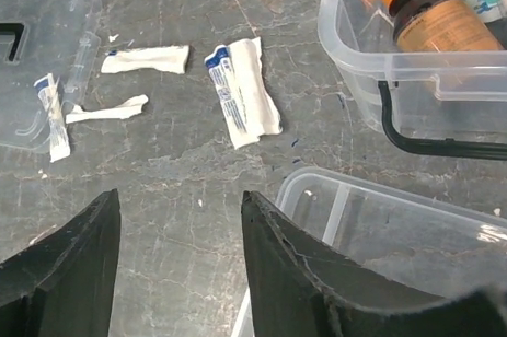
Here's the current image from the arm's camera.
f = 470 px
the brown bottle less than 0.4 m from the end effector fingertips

yes

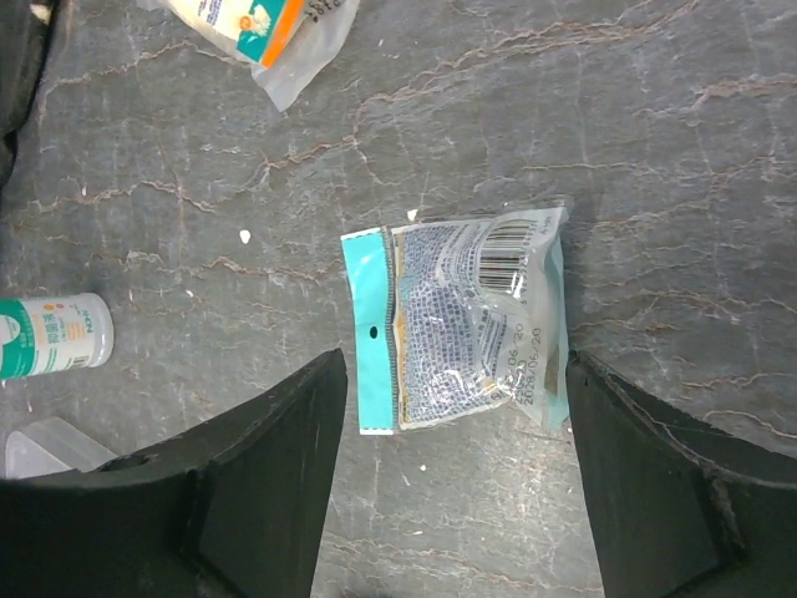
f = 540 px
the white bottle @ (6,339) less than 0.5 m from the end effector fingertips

yes

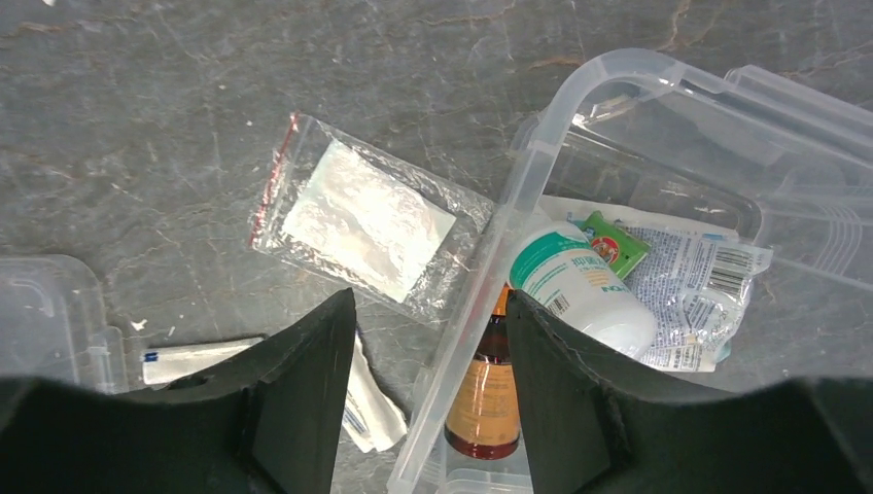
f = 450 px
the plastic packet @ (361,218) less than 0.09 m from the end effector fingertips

no

